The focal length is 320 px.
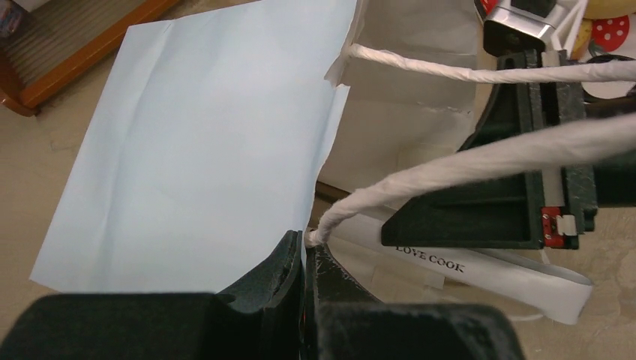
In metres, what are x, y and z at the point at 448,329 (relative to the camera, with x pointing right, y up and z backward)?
(0.012, -0.014, -0.031)

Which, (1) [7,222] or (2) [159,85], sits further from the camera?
(1) [7,222]

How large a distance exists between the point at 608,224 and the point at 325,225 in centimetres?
31.3

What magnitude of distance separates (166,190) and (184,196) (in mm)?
16

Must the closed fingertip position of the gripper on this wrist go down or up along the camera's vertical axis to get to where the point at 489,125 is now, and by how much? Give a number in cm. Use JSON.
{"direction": "up", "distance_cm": 5.4}

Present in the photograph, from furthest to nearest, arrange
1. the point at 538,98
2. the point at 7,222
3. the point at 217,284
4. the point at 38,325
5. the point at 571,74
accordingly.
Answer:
the point at 7,222, the point at 217,284, the point at 538,98, the point at 571,74, the point at 38,325

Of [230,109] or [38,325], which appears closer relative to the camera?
[38,325]

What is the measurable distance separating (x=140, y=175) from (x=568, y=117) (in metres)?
0.253

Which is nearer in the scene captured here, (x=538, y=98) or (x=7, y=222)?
(x=538, y=98)

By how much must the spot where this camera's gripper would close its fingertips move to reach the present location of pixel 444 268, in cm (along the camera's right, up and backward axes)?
(7.8, -2.6, -3.9)

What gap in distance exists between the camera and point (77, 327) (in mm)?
31

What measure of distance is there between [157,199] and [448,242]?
0.182 meters

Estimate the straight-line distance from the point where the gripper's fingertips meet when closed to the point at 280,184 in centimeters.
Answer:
4.1

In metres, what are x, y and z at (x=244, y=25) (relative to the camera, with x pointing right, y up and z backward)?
(-0.052, 0.104, -0.212)

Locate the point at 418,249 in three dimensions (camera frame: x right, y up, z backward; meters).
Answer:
(0.058, -0.040, -0.195)

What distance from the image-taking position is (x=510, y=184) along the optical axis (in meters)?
0.161

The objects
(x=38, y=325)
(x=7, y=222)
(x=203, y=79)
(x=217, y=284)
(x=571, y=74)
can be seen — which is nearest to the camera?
(x=38, y=325)

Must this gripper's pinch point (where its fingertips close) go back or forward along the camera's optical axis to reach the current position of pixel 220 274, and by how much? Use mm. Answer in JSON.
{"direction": "forward", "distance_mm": 39}

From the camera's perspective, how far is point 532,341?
27.5cm

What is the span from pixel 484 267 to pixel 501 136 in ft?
0.232

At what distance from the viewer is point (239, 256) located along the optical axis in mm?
183

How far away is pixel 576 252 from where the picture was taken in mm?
287

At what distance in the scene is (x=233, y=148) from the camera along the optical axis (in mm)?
197

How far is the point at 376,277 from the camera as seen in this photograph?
11.65 inches

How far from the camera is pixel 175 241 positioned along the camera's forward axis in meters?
0.202

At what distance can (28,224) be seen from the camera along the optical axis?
353mm

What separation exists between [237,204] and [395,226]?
0.094 meters
